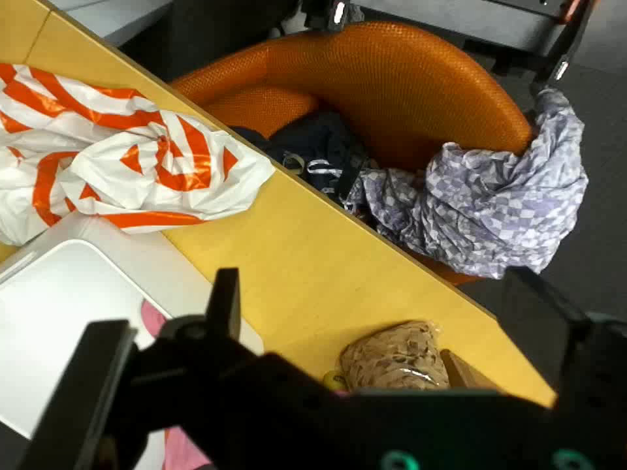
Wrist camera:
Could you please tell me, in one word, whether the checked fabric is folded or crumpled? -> Crumpled
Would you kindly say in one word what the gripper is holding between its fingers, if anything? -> Nothing
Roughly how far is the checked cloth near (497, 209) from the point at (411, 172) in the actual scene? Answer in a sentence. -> That's roughly 23.6 cm.
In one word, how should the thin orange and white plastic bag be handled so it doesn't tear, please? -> Gently
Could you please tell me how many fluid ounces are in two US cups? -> There are 16 US fluid ounces in two US cups.
